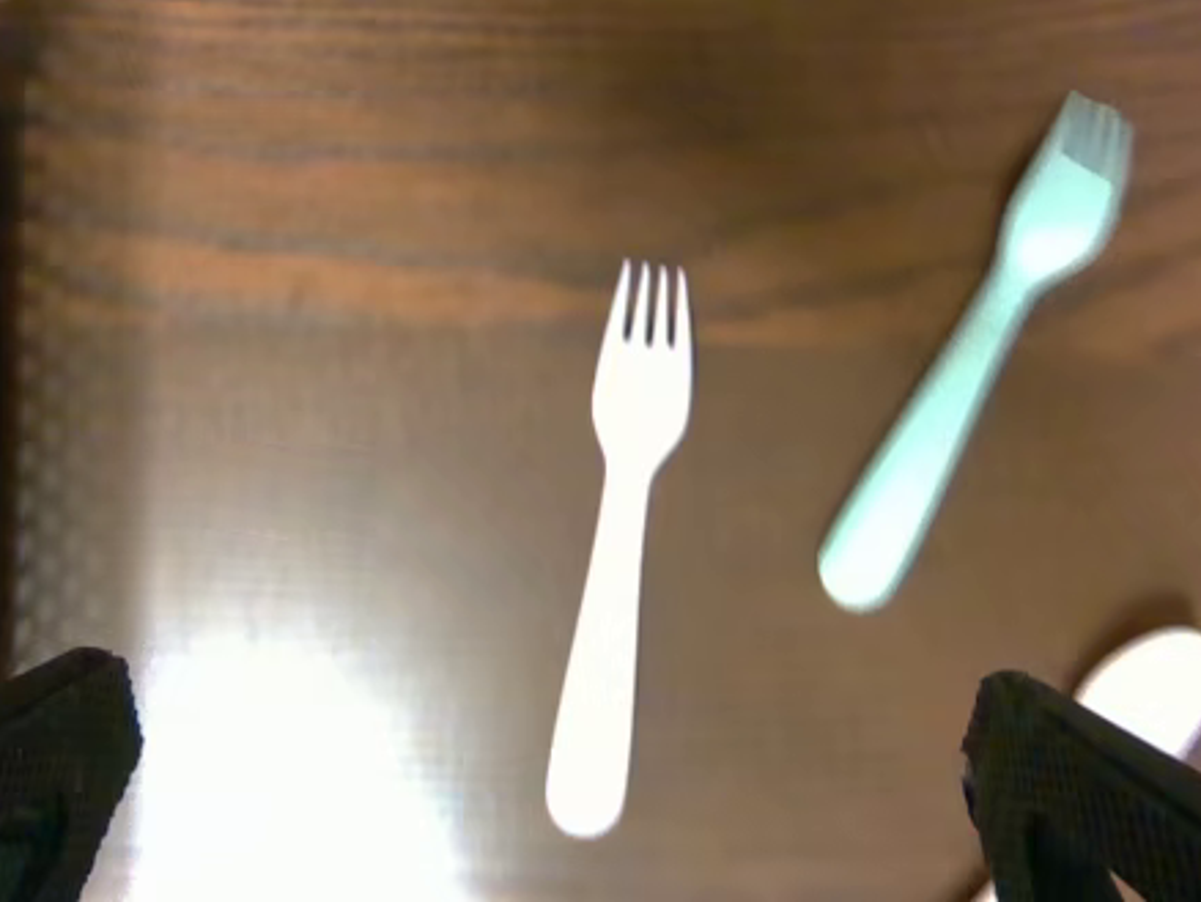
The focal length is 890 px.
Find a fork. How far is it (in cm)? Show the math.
Pixel: (645, 349)
Edges: (586, 838), (655, 288)
Apparent size = sqrt((655 - 586)^2 + (838 - 288)^2) = 554 px
Actual size ≈ 15.9 cm
Distance from the camera = focal length * actual size / apparent size = 890 * 15.9 / 554 = 25.5 cm
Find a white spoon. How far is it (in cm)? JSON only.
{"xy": [1158, 681], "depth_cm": 25.4}
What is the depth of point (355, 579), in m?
0.251
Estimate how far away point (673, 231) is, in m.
0.253
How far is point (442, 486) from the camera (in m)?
0.251
